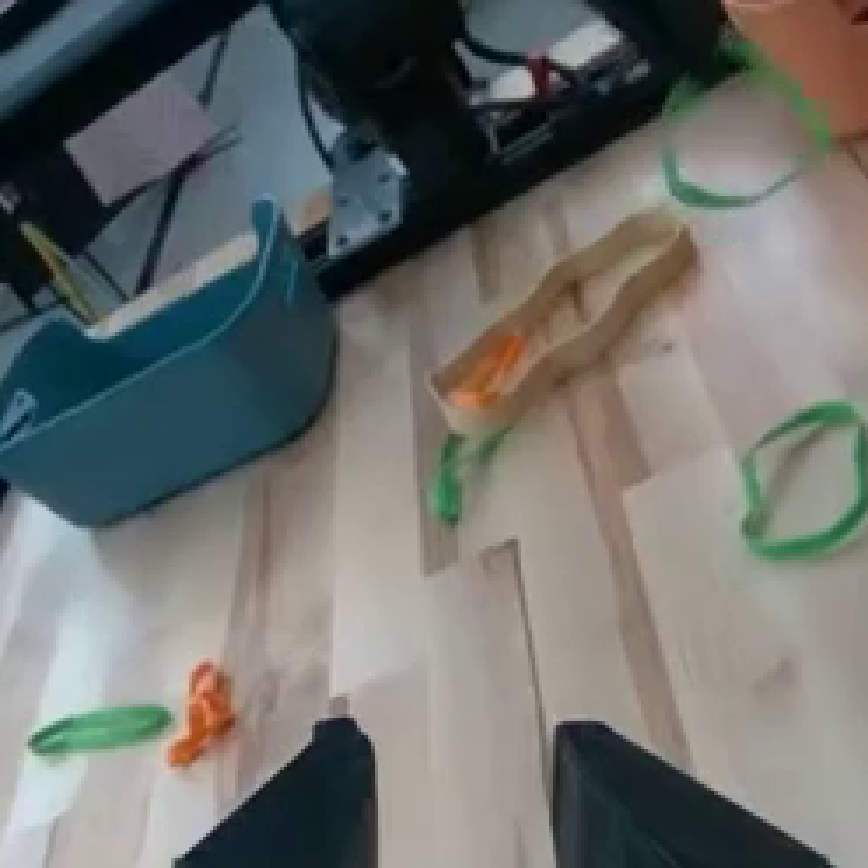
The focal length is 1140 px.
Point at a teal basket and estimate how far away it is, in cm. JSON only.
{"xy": [124, 418], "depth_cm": 58.1}
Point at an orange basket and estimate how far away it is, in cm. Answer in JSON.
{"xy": [838, 22], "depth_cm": 45.4}
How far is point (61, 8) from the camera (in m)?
1.106
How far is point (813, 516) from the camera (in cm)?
37.5
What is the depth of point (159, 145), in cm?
389.5
